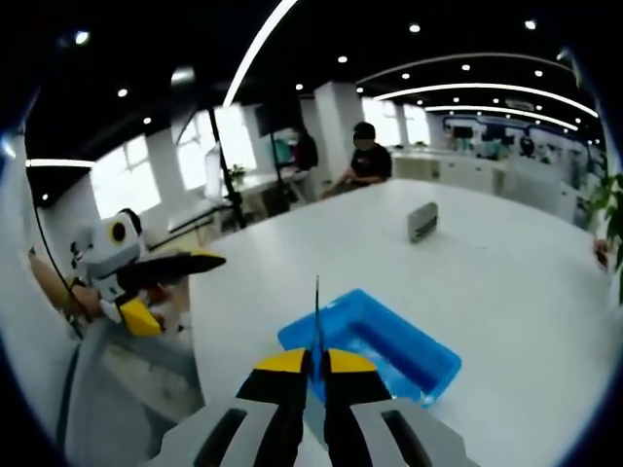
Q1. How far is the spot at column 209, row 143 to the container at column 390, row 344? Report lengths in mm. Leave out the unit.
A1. 4130

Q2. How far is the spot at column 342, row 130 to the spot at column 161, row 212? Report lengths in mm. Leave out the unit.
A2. 3694

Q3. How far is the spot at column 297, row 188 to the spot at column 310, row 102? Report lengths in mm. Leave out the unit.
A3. 2932

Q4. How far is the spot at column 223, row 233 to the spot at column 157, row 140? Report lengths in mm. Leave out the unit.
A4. 2714

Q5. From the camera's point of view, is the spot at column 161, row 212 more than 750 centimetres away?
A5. no

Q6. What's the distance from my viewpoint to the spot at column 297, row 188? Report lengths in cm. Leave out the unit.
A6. 230.7

